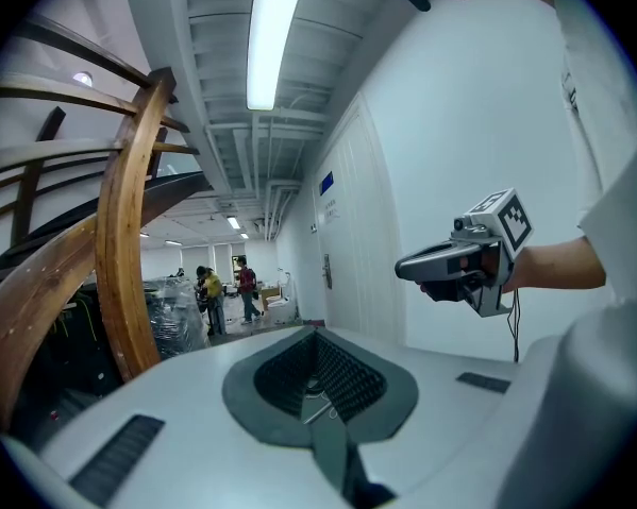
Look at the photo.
- what is the distance from camera to the surface at 204,233 minus the distance to the surface at 305,230
- approximately 2.16 m
- Order the surface at 304,217 and the surface at 384,113 by distance to the camera: which is closest?
- the surface at 384,113
- Give me the range from the camera to the surface at 331,108.
- approximately 1.12 m
- Please compute the straight-line distance between the surface at 204,233 and the surface at 384,113.
- approximately 5.46 m
- Please estimate how far the surface at 385,277 lies from the surface at 331,108.
- approximately 1.47 m
- how about the surface at 385,277, is it farther than 0.4 m from the camera
- yes
- Depth reading at the surface at 301,190?
- approximately 2.26 m
- How far does the surface at 304,217 sit from the surface at 305,230?
- approximately 0.18 m
